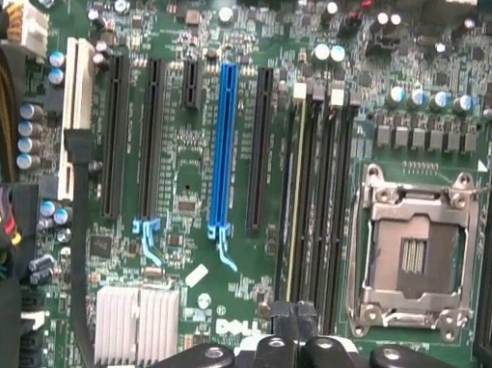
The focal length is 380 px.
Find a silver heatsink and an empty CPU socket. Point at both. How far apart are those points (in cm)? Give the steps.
Silver heatsink: pixel (136, 326), depth ≈ 21.5 cm
Empty CPU socket: pixel (416, 246), depth ≈ 22.6 cm
Difference in the image plane ≈ 16.9 cm
Depth difference = 22.6 - 21.5 = 1.1 cm
Distance = √(difference in the image plane² + depth difference²) = √(16.9² + 1.1²) = 16.9 cm
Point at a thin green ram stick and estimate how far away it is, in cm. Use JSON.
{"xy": [287, 202], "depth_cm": 21.9}
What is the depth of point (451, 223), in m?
0.222
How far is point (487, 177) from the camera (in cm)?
22.8
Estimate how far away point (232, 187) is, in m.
0.221
